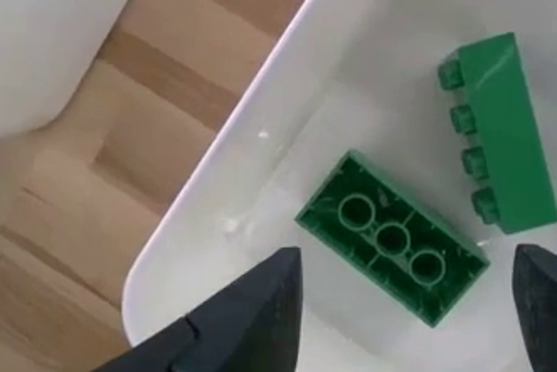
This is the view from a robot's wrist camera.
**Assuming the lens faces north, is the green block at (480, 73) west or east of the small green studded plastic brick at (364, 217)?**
east

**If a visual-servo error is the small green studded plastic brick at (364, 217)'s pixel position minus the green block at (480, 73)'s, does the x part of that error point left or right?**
left

